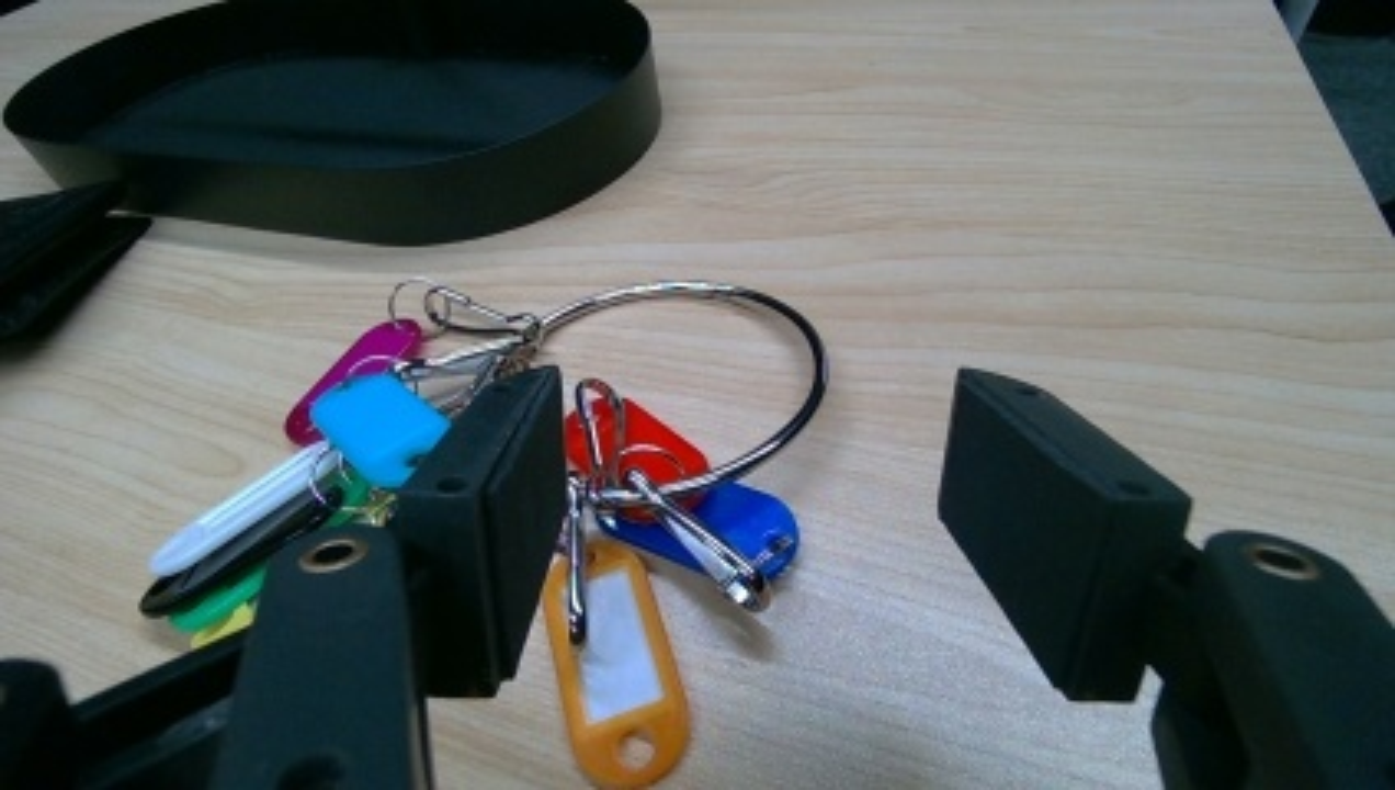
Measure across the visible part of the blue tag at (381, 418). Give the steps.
True size ~ 2.1 cm
Edge pixels: (344, 456), (409, 391)
Size in pixels = sqrt((409 - 344)**2 + (456 - 391)**2) = 92 px
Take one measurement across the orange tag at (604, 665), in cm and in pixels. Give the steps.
True size ~ 2.1 cm
Edge pixels: (557, 676), (669, 652)
Size in pixels = sqrt((669 - 557)**2 + (676 - 652)**2) = 115 px
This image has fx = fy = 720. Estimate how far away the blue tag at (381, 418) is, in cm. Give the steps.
Distance = focal length * true size / size in pixels = 720 * 2.1 / 92 = 16.4 cm
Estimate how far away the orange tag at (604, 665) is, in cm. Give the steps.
Distance = focal length * true size / size in pixels = 720 * 2.1 / 115 = 13.1 cm
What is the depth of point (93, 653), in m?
0.151
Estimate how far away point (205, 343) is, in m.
0.221
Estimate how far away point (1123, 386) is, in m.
0.169
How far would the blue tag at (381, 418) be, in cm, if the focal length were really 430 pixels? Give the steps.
Distance = focal length * true size / size in pixels = 430 * 2.1 / 92 = 9.8 cm
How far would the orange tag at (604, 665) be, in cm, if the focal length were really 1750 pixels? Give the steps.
Distance = focal length * true size / size in pixels = 1750 * 2.1 / 115 = 32.0 cm
